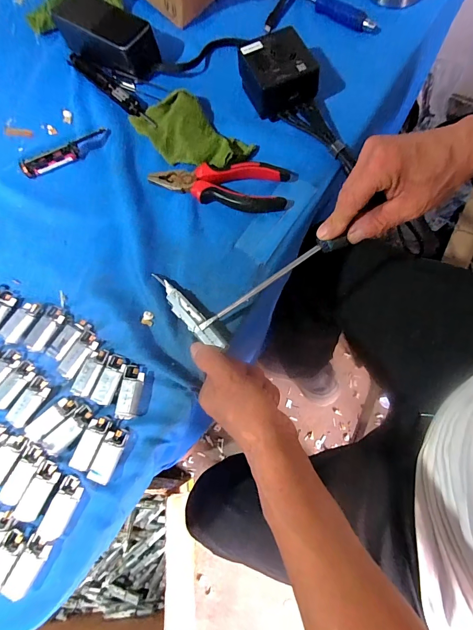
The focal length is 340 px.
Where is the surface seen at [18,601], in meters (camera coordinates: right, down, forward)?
(-0.178, 0.238, 0.305)

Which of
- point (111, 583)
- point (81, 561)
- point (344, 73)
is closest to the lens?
point (81, 561)

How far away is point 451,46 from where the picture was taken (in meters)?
0.682

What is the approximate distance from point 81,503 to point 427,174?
0.403 m

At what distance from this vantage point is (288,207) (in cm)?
37.6

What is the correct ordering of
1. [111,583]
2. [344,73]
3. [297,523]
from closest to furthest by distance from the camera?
[297,523]
[344,73]
[111,583]

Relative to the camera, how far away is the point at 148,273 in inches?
14.56

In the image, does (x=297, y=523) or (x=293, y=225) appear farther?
(x=293, y=225)

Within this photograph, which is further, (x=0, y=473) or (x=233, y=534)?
(x=233, y=534)

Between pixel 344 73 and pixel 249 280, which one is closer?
pixel 249 280

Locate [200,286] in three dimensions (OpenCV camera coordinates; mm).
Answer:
(-36, -32, 367)

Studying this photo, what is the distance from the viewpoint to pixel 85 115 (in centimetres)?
44.5

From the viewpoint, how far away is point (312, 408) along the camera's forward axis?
3.027 ft

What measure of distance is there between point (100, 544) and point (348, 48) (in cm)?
62.5

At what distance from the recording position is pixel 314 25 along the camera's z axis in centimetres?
44.0

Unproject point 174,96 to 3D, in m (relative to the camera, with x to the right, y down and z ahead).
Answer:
(-0.073, -0.266, 0.415)

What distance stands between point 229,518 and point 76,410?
24.7 cm

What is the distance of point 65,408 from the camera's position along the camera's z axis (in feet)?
1.114

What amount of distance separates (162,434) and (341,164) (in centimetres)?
34.9

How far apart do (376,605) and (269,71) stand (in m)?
0.493

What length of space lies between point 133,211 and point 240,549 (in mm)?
437

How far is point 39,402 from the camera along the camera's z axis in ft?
1.143

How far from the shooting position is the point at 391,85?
1.440 feet
